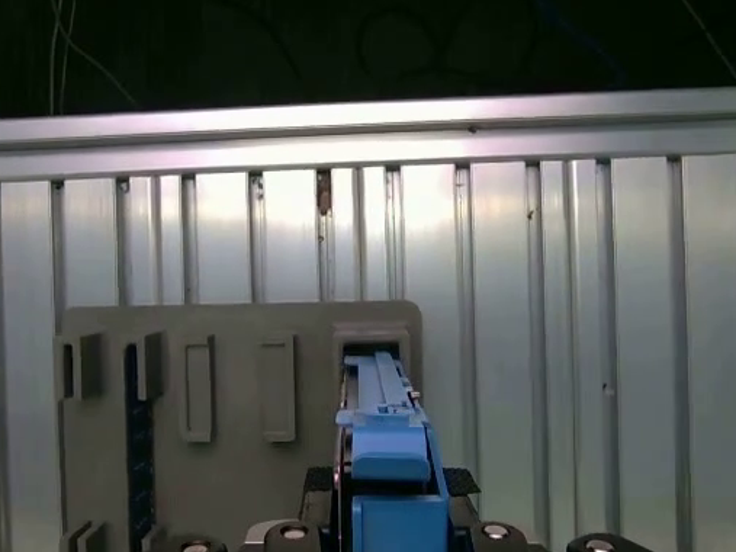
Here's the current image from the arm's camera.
[request] What's the camera's distance to pixel column 26, row 47?
A) 48.7 centimeters B) 75.7 centimeters C) 117.6 centimeters
[reply] C)
[request] From the camera, how far is pixel column 29, row 214?
A) 19.7 centimeters B) 95.9 centimeters C) 33.4 centimeters D) 56.6 centimeters
[reply] C)
[request] Which is the more distant of the fixture at column 235, row 395 and pixel column 320, row 60?
A) pixel column 320, row 60 B) the fixture at column 235, row 395
[reply] A)
[request] Would you say pixel column 309, row 366 sits under 49 centimeters away from the camera?
A) Yes B) No
[reply] A)
